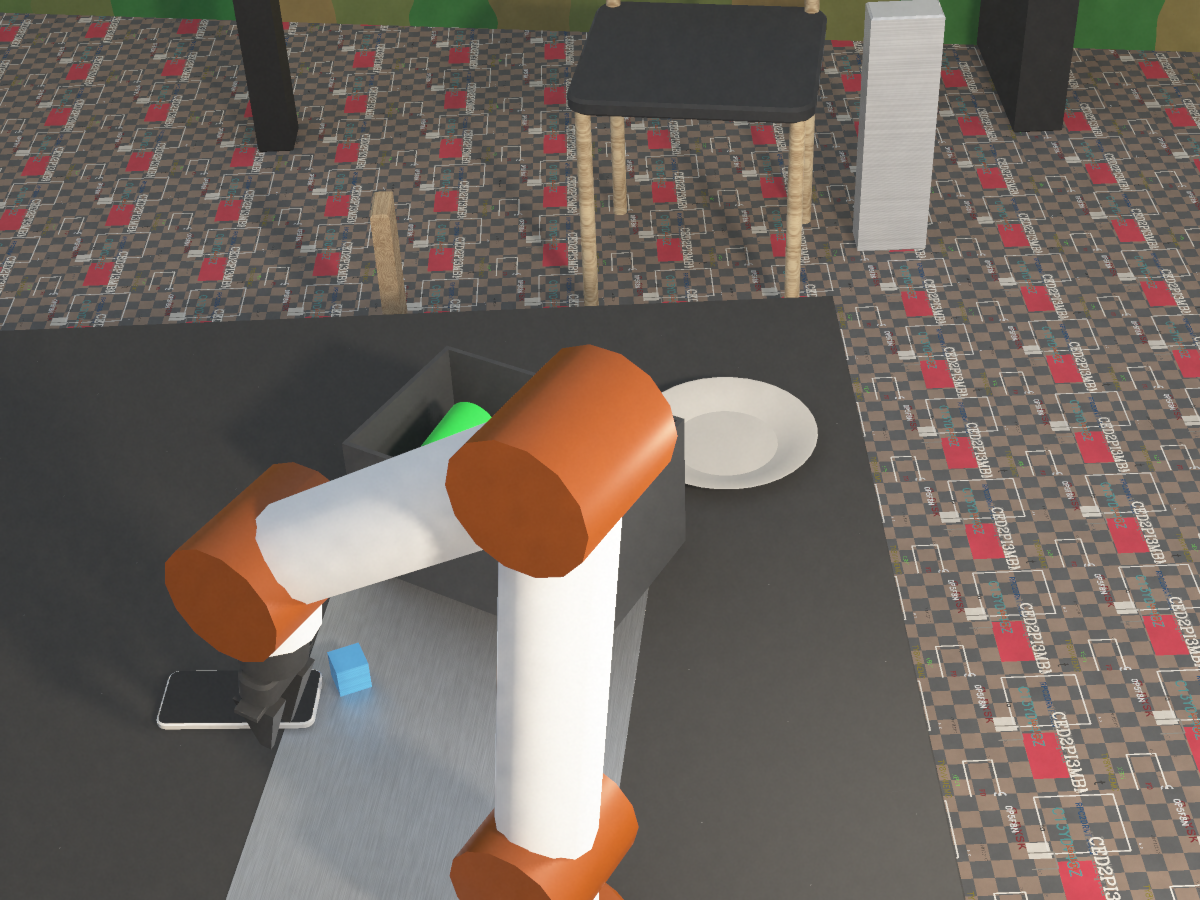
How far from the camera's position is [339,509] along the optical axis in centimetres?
131.0

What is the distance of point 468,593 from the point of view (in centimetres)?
193.4

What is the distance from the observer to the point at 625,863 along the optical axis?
1666mm

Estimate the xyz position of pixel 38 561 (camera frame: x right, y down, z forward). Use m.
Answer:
(-0.628, 0.125, 2.029)

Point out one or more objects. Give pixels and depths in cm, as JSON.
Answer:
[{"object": "block", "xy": [349, 669], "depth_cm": 182.9}]

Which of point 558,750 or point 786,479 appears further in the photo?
point 786,479

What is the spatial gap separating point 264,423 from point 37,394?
307mm

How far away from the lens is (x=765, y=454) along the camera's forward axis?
212.6 cm

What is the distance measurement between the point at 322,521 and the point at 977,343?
223.1 cm

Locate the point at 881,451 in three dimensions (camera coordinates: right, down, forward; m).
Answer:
(0.483, 0.003, 3.109)

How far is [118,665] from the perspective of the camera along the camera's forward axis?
6.214 ft

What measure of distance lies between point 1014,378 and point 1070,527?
0.412m

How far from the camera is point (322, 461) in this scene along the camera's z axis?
2.153 metres

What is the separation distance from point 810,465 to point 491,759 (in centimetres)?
56.7

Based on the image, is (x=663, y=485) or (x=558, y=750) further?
(x=663, y=485)

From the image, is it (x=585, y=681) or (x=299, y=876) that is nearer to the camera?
(x=585, y=681)

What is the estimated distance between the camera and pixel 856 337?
3379mm

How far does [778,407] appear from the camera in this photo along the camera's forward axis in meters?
2.181
